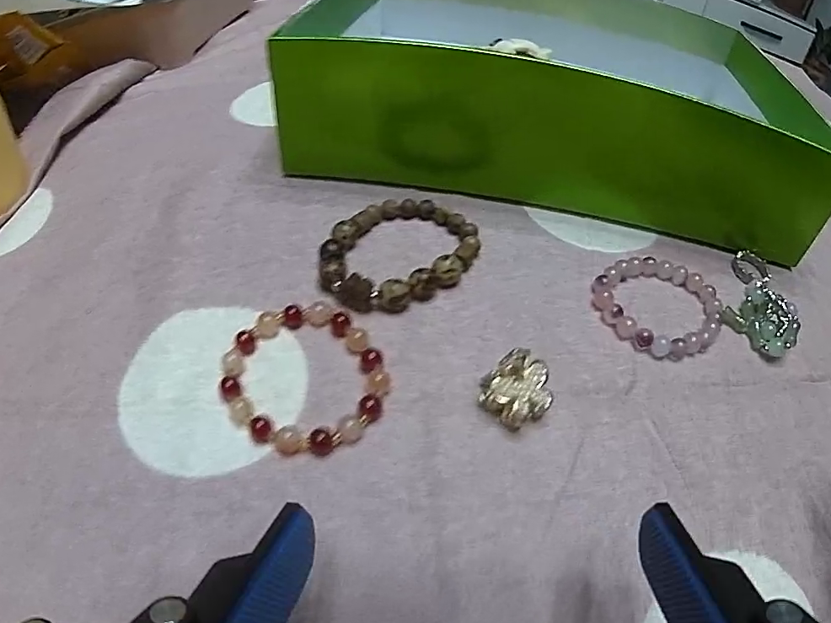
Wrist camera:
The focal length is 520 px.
- Work out how far the green jade charm at x=769, y=328 is from the camera's viewpoint.
A) 20.5 cm B) 9.3 cm
- A)
- How far apart are the open green box at x=559, y=126 and the green jade charm at x=769, y=328 in real space, point to point?
A) 7.8 cm B) 4.8 cm C) 3.0 cm D) 12.7 cm
- D)
- Judging by the image, how wide do you think the gold flower brooch at x=515, y=390 is, in cm?
- 2.3 cm.
- So how far away from us is the open green box at x=559, y=126 in this picture?
A) 19.6 cm B) 12.9 cm
- A)
